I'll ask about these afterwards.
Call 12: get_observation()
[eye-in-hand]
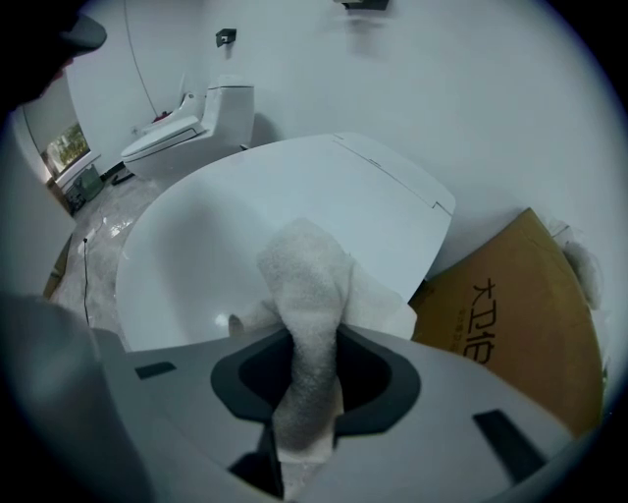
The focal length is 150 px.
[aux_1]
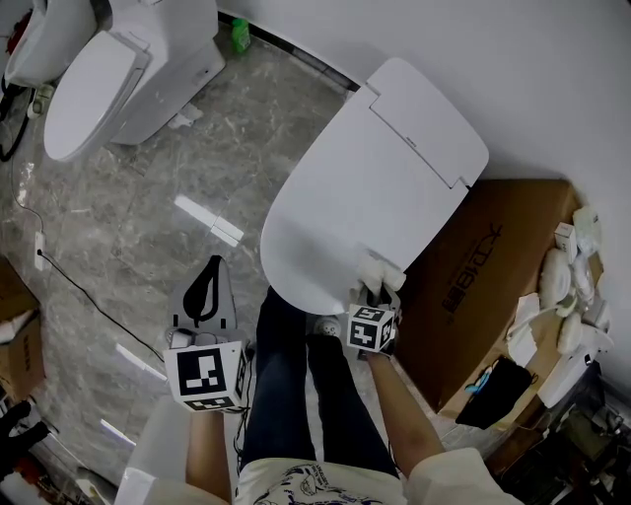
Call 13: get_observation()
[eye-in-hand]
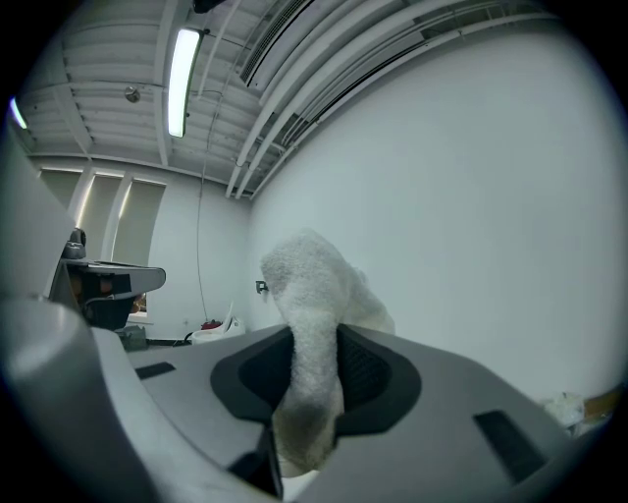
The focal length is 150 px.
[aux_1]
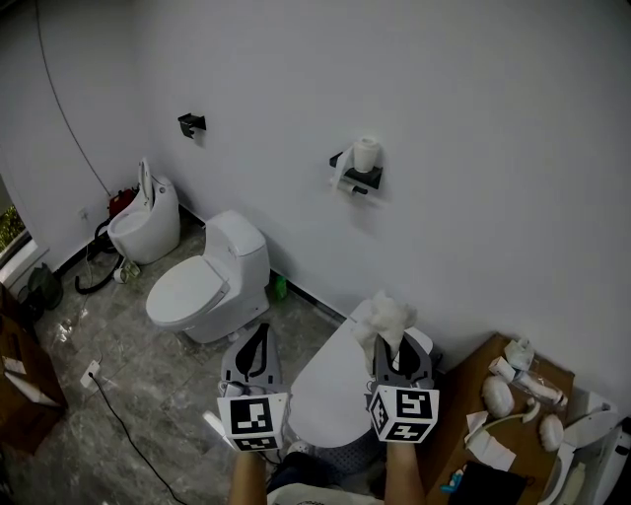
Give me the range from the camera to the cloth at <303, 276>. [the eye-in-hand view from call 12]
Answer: 102 mm
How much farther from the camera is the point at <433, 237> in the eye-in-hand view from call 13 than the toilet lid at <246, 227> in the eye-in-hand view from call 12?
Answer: 312 mm
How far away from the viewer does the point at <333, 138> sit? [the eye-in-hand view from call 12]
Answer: 353 mm
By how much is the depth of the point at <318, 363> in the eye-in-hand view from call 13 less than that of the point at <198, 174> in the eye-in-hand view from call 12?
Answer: 112 mm
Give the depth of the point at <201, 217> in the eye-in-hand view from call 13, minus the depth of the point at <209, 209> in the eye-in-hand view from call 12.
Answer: 1833 mm
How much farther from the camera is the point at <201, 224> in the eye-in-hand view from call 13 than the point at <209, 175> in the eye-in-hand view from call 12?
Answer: 1797 mm
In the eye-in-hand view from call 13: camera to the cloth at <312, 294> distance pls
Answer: 101 mm
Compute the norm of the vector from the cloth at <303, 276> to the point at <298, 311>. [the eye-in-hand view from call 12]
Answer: 24 mm
